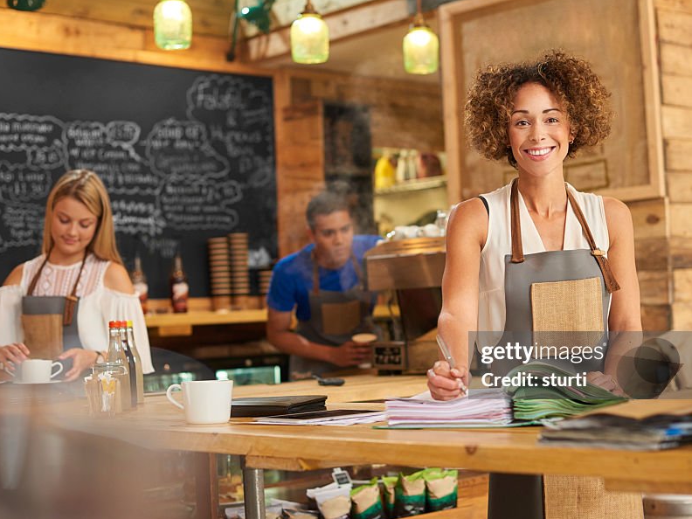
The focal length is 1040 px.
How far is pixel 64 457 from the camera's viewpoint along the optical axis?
3.79ft

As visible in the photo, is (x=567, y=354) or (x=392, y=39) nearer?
(x=567, y=354)

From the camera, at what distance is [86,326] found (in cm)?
377

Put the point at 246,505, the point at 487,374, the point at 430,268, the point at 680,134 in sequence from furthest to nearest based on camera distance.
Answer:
the point at 680,134
the point at 430,268
the point at 246,505
the point at 487,374

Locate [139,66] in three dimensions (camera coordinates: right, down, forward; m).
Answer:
(-1.38, -1.29, 7.02)

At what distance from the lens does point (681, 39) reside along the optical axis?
4.77 meters

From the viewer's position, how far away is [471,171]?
549 cm

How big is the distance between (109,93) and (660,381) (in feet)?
18.9

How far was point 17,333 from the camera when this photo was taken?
3.90 m

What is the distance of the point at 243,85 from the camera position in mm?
7437

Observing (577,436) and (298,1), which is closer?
(577,436)

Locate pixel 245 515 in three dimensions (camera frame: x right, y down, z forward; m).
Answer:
(-0.25, 0.64, 2.64)

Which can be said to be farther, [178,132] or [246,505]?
[178,132]

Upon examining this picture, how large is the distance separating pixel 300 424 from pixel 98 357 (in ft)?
5.66

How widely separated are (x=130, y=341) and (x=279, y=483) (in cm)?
92

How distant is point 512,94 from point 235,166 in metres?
5.20

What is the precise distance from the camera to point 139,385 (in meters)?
2.59

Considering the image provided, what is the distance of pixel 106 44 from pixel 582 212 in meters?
5.22

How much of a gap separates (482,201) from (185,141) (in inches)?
202

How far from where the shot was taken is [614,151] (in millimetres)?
4802

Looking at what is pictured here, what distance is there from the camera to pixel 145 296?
664 centimetres

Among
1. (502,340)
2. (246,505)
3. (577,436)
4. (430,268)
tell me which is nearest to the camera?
(577,436)

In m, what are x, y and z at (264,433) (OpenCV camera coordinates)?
(-0.13, 0.29, 1.72)
